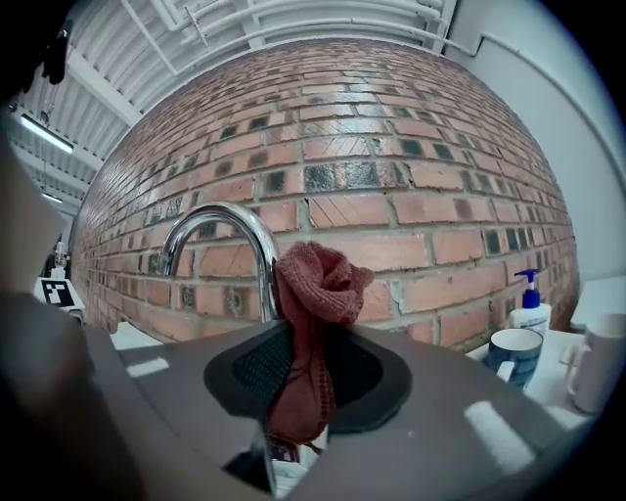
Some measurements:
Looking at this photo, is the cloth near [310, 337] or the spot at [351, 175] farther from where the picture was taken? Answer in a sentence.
Seen from the camera, of the cloth near [310, 337] and the spot at [351, 175] the further one is the spot at [351, 175].
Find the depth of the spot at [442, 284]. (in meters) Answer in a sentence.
The spot at [442, 284] appears at a camera distance of 0.164 m.
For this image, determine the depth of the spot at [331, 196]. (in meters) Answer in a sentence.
Relative to the camera, the spot at [331, 196] sits at a depth of 0.207 m.
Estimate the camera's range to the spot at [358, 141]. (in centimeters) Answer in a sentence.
Along the camera's viewing axis, the spot at [358, 141] is 22.2 cm out.
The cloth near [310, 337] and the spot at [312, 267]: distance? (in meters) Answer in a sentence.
Taking depth into account, the cloth near [310, 337] and the spot at [312, 267] are 0.050 m apart.
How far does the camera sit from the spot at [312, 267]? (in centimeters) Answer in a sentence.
Relative to the camera, the spot at [312, 267] sits at a depth of 9.7 cm.
